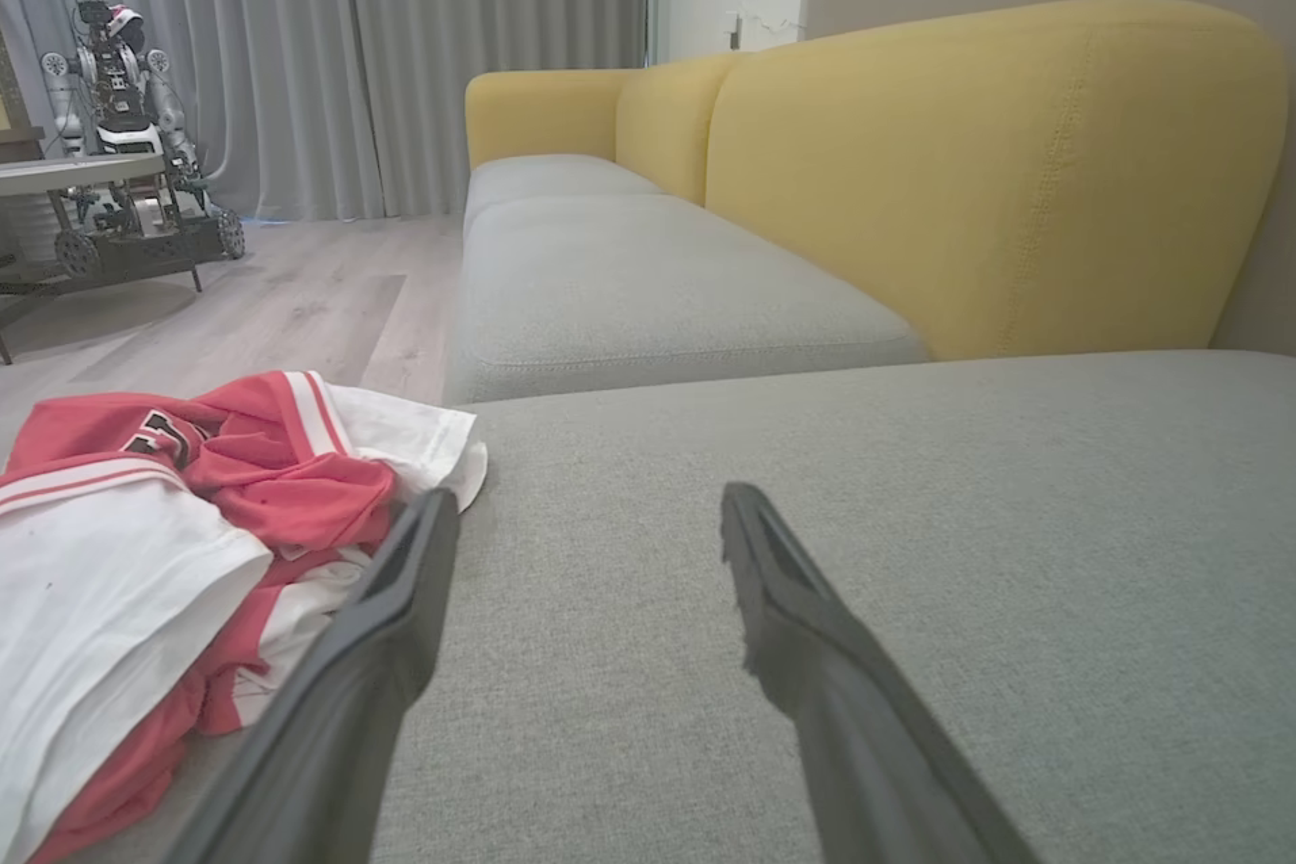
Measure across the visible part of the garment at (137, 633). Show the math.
True size ≈ 13.1 cm
Edge pixels: (0, 475), (222, 731)
Apparent size = √((222 − 0)² + (731 − 475)²) = 339 px
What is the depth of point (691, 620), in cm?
29.0
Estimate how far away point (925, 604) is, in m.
0.29
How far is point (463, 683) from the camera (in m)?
0.27
